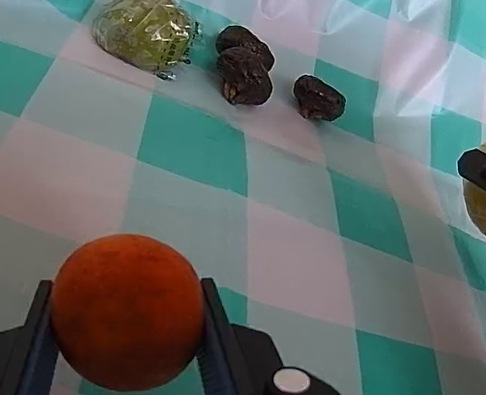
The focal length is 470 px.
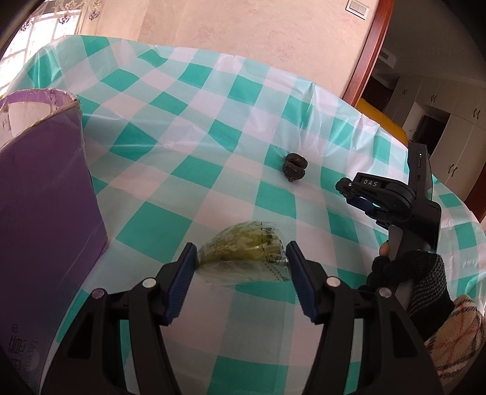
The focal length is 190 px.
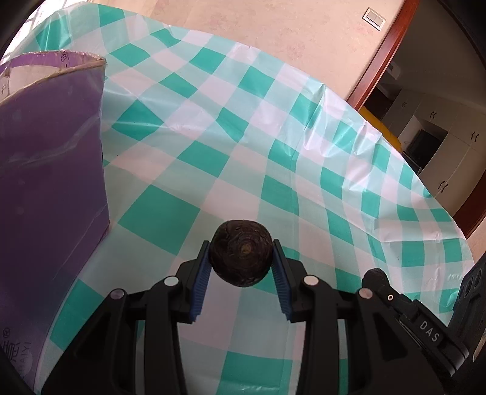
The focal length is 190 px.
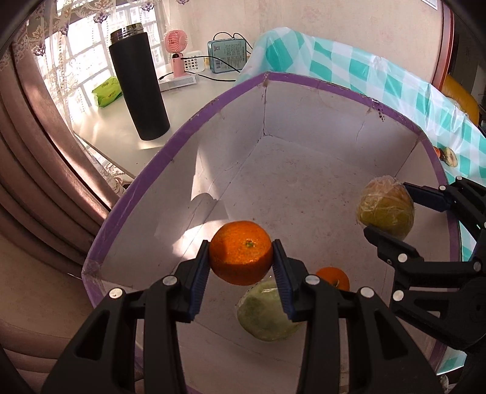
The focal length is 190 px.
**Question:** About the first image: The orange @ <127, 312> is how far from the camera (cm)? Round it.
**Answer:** about 9 cm

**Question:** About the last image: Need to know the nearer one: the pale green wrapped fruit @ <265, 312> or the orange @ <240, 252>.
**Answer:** the orange

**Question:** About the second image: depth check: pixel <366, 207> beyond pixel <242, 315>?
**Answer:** yes

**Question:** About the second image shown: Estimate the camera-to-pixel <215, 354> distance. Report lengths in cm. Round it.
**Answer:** about 10 cm

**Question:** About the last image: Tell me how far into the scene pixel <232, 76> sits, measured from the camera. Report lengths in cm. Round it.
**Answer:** about 49 cm

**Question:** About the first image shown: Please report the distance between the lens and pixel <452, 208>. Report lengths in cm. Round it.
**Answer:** about 35 cm

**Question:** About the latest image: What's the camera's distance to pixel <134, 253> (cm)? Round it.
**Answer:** about 13 cm

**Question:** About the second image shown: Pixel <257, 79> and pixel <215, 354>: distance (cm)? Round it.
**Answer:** about 42 cm

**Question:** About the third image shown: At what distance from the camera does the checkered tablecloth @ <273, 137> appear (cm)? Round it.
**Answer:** about 34 cm

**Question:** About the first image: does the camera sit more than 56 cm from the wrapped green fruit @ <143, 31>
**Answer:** no

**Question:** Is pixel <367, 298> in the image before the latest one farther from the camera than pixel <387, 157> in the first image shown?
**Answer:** no

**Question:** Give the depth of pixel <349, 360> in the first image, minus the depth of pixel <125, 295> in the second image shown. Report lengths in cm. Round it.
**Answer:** 13 cm

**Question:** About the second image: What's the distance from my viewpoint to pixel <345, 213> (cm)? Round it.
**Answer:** about 29 cm

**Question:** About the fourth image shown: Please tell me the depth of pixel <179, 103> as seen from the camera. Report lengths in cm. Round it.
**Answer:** about 39 cm

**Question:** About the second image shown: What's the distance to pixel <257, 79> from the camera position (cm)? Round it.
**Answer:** about 32 cm

